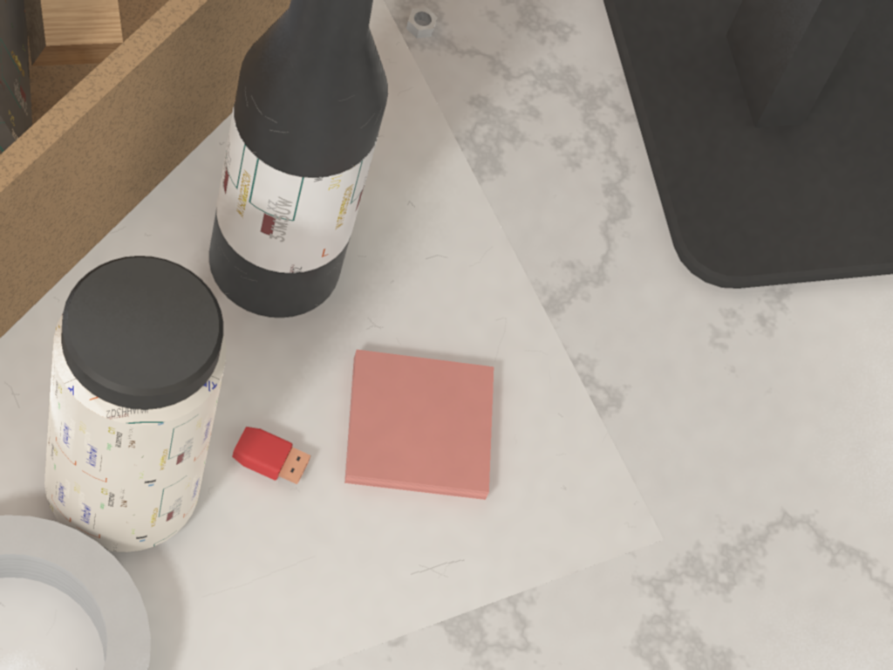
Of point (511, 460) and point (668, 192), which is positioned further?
point (668, 192)

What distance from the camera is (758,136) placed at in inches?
43.67

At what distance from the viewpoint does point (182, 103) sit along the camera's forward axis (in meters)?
1.007

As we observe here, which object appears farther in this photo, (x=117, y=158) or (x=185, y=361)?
(x=117, y=158)

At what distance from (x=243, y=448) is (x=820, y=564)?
25.8 cm

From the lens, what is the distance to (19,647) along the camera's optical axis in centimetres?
92.9

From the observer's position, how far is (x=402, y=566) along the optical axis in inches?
38.45

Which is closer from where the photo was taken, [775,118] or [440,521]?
[440,521]

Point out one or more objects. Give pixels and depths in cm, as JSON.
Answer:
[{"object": "jar", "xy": [132, 401], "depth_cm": 84.0}, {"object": "nut", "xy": [424, 17], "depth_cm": 111.7}]

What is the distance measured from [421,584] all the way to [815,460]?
19.5 cm

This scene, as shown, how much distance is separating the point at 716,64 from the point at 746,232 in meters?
0.096

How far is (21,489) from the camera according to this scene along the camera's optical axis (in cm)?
96.3

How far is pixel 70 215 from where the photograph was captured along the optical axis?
0.973 meters

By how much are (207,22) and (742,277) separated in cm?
27.9

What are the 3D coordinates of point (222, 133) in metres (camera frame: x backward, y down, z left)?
(-1.067, -0.094, 0.104)

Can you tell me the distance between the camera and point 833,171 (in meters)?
1.107

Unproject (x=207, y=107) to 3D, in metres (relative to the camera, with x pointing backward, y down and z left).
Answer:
(-1.038, -0.102, 0.108)

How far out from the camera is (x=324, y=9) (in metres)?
0.855
